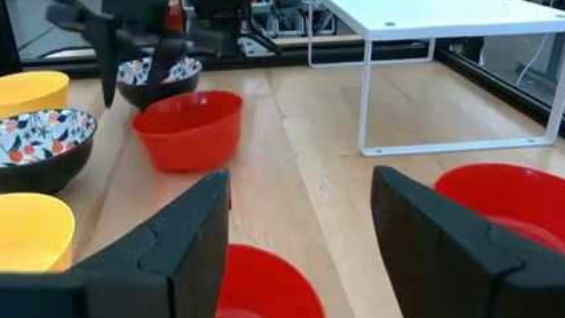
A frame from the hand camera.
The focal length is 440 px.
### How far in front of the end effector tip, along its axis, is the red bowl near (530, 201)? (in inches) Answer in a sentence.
The along-axis distance from the fingertips to the red bowl near (530, 201) works out to 7.6 in.

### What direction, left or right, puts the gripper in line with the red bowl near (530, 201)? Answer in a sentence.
The lateral correction needed for the red bowl near (530, 201) is to the right.

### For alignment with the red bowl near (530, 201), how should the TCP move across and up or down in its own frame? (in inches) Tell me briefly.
You'd move 7.9 in to the right and 5.0 in down.

